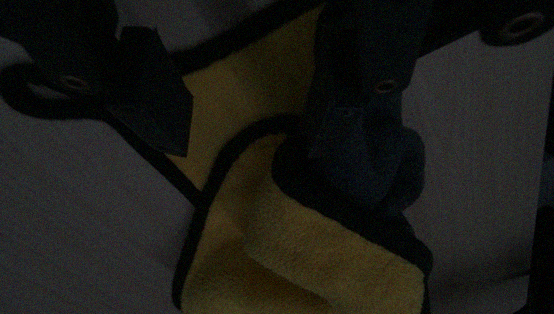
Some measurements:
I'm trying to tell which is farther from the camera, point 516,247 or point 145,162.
point 516,247
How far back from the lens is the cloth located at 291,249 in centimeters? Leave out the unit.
14.1
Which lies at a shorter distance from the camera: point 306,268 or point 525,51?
point 306,268
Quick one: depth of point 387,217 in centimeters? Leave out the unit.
14.6
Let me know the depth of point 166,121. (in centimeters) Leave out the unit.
8.1
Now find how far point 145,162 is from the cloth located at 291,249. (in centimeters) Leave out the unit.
9.4
